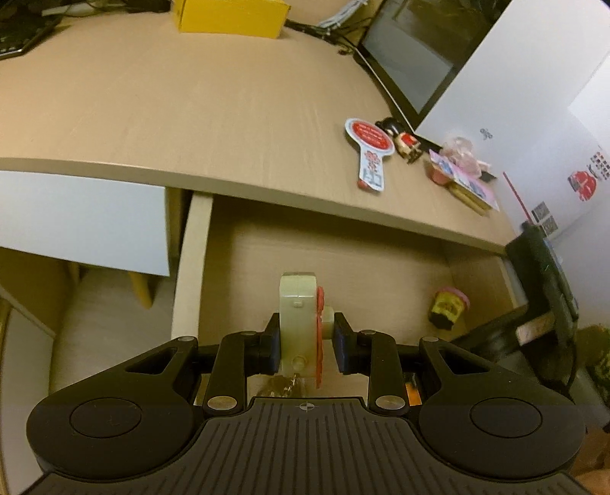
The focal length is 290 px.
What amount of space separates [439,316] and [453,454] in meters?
0.33

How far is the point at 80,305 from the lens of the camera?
65.6cm

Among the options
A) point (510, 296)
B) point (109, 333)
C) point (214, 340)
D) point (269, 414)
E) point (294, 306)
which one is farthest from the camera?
point (109, 333)

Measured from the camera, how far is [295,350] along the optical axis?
12.2 centimetres

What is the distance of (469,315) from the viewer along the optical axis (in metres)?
0.37

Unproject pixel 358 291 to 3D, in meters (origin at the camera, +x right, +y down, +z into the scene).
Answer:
(0.053, 0.055, 0.318)

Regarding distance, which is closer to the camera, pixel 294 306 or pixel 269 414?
pixel 269 414

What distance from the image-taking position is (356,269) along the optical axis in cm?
33.3

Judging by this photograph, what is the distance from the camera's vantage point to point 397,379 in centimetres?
6.8

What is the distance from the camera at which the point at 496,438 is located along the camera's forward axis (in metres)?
0.04

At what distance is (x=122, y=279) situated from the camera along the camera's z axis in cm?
77.2

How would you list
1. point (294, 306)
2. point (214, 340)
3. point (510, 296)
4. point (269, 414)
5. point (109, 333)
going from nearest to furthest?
1. point (269, 414)
2. point (294, 306)
3. point (214, 340)
4. point (510, 296)
5. point (109, 333)

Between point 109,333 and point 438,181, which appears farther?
point 109,333

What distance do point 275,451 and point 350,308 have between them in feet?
0.86

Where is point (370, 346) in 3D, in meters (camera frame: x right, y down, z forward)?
(0.021, 0.037, 0.097)

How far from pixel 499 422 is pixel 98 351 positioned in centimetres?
92.6

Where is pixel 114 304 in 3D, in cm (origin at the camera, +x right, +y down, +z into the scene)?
(-61.3, 19.1, 71.6)

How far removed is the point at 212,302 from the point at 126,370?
188 millimetres

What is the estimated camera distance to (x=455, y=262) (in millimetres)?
409

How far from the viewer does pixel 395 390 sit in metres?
0.06

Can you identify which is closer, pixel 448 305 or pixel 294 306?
pixel 294 306

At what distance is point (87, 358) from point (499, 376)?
0.94 meters

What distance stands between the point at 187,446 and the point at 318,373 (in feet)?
0.30
